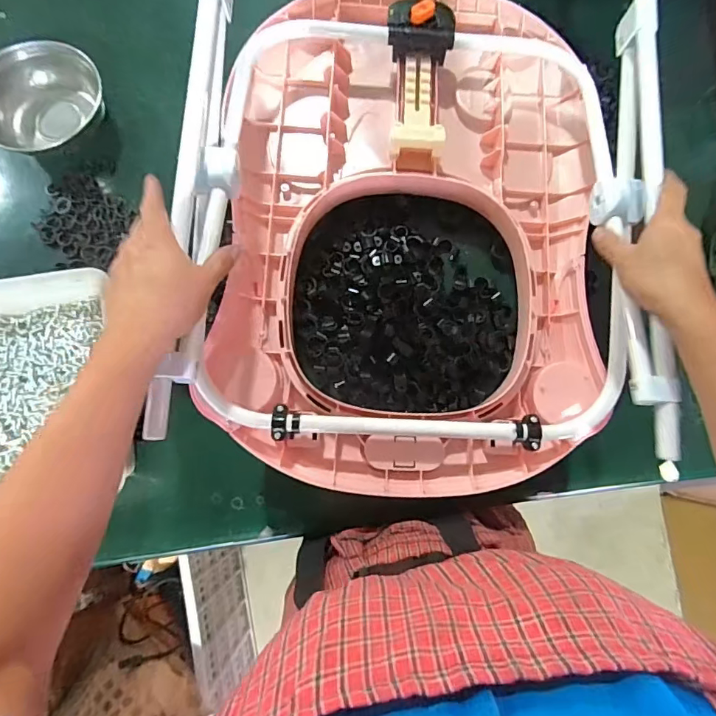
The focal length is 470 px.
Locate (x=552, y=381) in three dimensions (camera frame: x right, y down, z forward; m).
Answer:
(0.213, 0.025, 0.492)

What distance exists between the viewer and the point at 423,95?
53.6 cm

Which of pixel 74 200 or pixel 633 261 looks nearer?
pixel 633 261

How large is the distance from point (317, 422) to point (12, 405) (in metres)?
0.32

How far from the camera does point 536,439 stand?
453 millimetres

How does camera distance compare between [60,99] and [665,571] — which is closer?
[60,99]

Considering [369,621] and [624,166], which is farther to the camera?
[624,166]

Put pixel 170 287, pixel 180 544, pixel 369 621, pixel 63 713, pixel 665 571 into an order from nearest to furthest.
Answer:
pixel 369 621 < pixel 170 287 < pixel 180 544 < pixel 63 713 < pixel 665 571

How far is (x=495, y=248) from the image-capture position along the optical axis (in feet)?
1.80

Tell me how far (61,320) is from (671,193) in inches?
25.04

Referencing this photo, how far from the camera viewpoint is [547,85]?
57.2 cm

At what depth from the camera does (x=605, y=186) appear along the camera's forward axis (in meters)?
0.45

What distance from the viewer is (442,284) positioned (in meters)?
0.55

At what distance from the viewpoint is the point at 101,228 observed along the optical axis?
58.3cm

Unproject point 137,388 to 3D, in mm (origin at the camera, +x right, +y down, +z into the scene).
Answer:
(-160, 21, 358)

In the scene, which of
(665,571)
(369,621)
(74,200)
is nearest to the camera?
(369,621)

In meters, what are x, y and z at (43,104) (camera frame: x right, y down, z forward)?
(-0.393, -0.321, 0.604)

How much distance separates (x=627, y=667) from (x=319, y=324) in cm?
42.1

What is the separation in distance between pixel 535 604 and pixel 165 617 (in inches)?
42.97

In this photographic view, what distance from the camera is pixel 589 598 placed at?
8.65 inches

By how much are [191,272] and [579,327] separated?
394mm

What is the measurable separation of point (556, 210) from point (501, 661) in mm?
496

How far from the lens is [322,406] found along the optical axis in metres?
0.49
